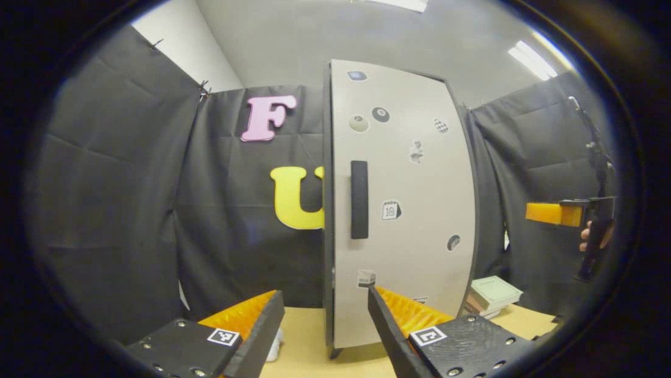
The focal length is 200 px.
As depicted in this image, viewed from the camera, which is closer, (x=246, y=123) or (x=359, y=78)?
(x=359, y=78)

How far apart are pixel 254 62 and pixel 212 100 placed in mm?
1769

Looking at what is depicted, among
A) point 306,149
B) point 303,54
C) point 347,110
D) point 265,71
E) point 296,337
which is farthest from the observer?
point 265,71

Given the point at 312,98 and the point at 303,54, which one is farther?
the point at 303,54

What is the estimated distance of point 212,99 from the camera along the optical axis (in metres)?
1.01

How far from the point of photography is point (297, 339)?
503 mm

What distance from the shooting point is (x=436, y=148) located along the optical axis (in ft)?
1.42

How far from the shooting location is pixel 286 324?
0.61 meters

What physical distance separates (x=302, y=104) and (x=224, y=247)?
1.03m

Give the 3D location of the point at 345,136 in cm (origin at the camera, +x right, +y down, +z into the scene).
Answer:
(2.1, -12.6, 39.6)

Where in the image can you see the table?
(357, 374)

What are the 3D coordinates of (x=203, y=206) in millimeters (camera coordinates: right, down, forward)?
(-664, 96, 821)

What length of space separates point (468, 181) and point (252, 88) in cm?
137.5

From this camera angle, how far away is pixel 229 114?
99.6 cm

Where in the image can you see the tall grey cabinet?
(418,240)

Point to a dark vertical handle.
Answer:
(358,199)

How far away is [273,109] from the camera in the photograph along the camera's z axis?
1065mm

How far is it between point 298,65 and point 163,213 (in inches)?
104.37

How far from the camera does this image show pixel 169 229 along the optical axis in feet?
2.32

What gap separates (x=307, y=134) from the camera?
3.388 ft
